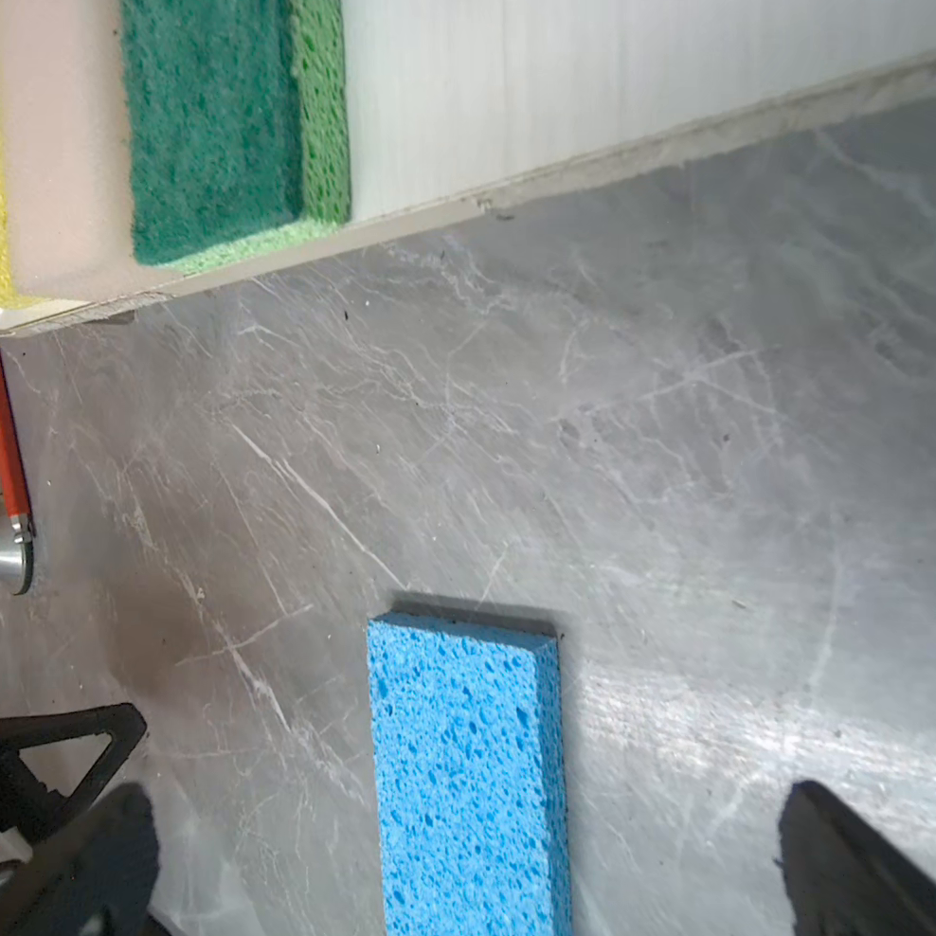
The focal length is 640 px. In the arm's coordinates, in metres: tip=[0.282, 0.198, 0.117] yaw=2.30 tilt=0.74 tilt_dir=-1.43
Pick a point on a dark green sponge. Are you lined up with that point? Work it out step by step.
Dark green sponge: at (231, 5)
Going straight down, the gripper lands at: (704, 623)
Gap right in the image ≈ -0.091 m
Gap up in the image ≈ 0.149 m
Image right, in the arm's axes = (cos(yaw), sin(yaw)) = (cos(2.30), sin(2.30)) = (-0.666, 0.746)
Image up, in the arm's axes = (-sin(yaw), cos(yaw)) = (-0.746, -0.666)
Move = gap right * image right + gap up * image up = -0.091 * (-0.666, 0.746) + 0.149 * (-0.746, -0.666) = (-0.051, -0.167) m
Target = tip + move = (0.282, 0.198) + (-0.051, -0.167) = (0.231, 0.031) m
Distance to move = sqrt((-0.051)^2 + (-0.167)^2) = 0.175 m
Lined up (within 0.02 m)? 0.175 >= 0.02, so no
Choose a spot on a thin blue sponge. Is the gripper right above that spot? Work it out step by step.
Thin blue sponge: at (464, 684)
Going straight down, the gripper lands at: (704, 623)
Gap right in the image ≈ -0.076 m
Gap up in the image ≈ -0.033 m
Image right, in the arm's axes = (cos(yaw), sin(yaw)) = (cos(2.30), sin(2.30)) = (-0.666, 0.746)
Image up, in the arm's axes = (-sin(yaw), cos(yaw)) = (-0.746, -0.666)
Move = gap right * image right + gap up * image up = -0.076 * (-0.666, 0.746) + (-0.033) * (-0.746, -0.666) = (0.075, -0.035) m
Target = tip + move = (0.282, 0.198) + (0.075, -0.035) = (0.357, 0.163) m
Distance to move = sqrt(0.075^2 + (-0.035)^2) = 0.083 m
Lined up (within 0.02 m)? 0.083 >= 0.02, so no
